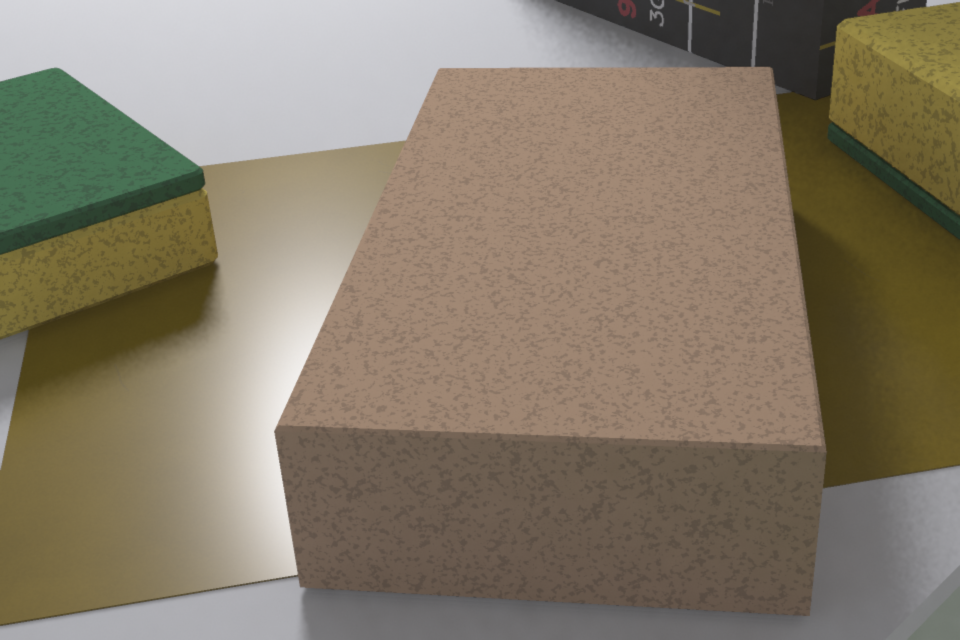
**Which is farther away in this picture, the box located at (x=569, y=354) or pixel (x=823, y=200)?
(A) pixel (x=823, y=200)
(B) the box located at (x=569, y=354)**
A

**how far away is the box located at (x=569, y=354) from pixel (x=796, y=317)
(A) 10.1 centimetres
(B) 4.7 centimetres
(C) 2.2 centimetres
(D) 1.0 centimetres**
B

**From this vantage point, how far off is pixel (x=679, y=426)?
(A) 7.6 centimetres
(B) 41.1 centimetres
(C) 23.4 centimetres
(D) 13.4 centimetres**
C

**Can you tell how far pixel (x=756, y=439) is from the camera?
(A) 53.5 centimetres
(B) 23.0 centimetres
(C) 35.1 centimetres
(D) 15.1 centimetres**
B

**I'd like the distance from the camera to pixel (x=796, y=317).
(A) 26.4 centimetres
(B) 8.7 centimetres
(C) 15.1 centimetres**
A

